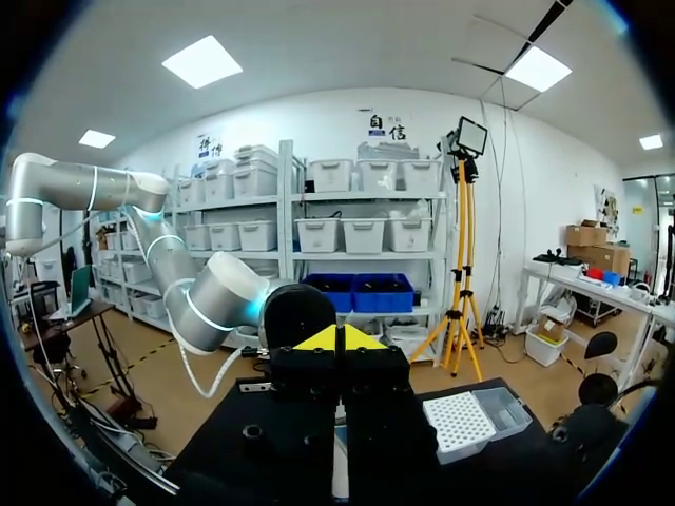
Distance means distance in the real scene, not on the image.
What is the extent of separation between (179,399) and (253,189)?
5.579 feet

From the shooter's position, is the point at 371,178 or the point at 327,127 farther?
the point at 327,127

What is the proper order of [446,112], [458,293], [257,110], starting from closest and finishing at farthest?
[458,293]
[446,112]
[257,110]

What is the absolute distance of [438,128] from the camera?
1.886m

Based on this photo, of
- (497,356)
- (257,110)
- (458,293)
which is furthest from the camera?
(257,110)

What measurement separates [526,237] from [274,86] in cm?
322.5

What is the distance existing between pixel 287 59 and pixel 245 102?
0.909 m

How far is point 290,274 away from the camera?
5.202 ft

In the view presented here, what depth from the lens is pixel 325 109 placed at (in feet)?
6.477

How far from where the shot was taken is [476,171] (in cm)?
138.6

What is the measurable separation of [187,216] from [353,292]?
2013 millimetres

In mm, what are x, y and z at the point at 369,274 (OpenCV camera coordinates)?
(252, 258, 2015)

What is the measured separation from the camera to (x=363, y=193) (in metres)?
1.461

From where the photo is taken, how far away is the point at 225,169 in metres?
1.583

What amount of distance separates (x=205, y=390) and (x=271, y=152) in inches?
77.10

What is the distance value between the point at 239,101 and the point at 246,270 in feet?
8.496

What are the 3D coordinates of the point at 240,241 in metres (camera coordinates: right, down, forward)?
(-0.807, -0.035, 1.652)

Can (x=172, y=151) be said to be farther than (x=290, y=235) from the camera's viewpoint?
Yes

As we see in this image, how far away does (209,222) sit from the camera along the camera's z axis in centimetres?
210.1

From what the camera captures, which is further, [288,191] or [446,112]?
[446,112]

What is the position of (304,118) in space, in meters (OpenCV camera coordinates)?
(-0.389, -1.315, 2.001)

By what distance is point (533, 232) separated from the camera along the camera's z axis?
6.167ft

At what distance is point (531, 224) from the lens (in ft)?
6.151
